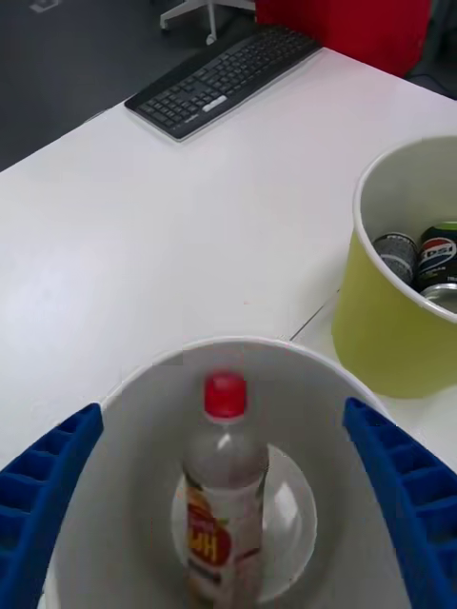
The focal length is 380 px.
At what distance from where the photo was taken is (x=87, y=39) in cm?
265.7

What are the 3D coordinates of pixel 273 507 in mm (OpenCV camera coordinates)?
(49, 214, 395)

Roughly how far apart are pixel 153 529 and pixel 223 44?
95.0 cm

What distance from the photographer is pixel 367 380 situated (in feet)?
1.43

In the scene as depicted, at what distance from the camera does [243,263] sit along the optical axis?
0.56m

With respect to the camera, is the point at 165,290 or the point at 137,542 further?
the point at 165,290

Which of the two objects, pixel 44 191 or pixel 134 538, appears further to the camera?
pixel 44 191

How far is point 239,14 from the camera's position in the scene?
8.561 feet

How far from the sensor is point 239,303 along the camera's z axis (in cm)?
52.4

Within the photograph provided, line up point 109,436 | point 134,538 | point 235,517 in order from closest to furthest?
point 109,436
point 235,517
point 134,538

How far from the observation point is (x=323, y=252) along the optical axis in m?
0.55

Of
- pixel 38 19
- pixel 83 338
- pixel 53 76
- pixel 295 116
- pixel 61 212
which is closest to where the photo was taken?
pixel 83 338

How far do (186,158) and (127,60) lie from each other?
232.2 cm

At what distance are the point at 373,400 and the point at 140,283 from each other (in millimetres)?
408

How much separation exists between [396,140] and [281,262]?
1.105ft

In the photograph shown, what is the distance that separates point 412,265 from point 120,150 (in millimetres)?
572

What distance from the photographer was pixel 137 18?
273.4 cm

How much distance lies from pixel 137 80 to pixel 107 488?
2618 mm

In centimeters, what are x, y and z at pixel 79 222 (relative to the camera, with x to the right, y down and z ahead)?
(-24.8, -14.2, 62.6)

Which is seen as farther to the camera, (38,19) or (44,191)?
(38,19)

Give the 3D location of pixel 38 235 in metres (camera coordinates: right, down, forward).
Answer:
(-0.314, -0.118, 0.619)

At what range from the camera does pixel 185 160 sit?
0.68 metres

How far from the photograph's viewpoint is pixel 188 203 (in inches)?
24.57
